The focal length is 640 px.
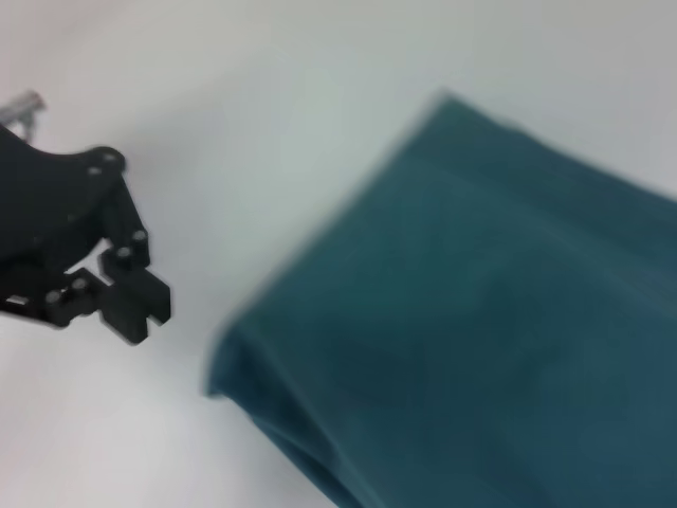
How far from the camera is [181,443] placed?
0.352 metres

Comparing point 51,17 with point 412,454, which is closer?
point 412,454

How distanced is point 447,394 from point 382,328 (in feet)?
0.168

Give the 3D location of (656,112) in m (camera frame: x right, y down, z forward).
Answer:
(0.190, -0.088, 0.395)

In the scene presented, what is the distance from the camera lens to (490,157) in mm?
403

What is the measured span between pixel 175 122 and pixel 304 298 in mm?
183

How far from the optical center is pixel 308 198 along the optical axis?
413 millimetres

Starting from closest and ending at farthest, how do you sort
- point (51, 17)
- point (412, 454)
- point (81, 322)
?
1. point (412, 454)
2. point (81, 322)
3. point (51, 17)

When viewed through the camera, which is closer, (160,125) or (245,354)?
(245,354)

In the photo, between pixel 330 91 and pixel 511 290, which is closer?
pixel 511 290

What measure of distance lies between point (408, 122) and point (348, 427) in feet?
0.676

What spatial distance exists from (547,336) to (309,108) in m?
0.227

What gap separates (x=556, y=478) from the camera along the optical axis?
0.993 ft

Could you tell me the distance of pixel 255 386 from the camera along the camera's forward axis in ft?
1.163

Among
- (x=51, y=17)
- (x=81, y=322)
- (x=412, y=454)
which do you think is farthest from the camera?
(x=51, y=17)

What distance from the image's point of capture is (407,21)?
47.4 cm

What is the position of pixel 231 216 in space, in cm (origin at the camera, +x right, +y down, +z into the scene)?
(-7.4, -2.6, 41.8)

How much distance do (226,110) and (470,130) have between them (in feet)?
0.575

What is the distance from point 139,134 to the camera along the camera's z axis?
46.9cm

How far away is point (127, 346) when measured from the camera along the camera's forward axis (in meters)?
0.387

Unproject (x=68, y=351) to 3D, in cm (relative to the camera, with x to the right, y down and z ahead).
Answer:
(-16.8, 5.8, 39.3)

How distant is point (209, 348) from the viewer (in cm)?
37.3

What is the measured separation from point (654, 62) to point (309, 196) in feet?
0.775
